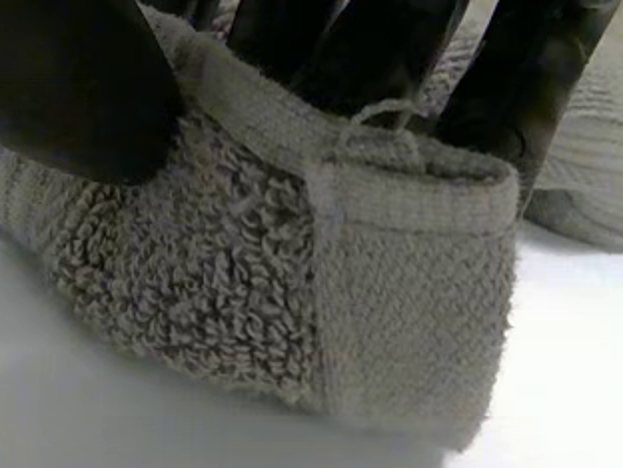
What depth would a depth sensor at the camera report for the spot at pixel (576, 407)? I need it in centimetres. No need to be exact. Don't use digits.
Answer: seventeen centimetres
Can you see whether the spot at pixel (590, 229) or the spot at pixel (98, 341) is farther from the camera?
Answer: the spot at pixel (590, 229)
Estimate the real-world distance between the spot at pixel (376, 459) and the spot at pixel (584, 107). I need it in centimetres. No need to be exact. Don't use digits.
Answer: sixteen centimetres
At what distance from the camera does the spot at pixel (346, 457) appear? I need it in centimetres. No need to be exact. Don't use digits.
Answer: eleven centimetres
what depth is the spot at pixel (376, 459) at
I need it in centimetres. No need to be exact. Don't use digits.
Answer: twelve centimetres
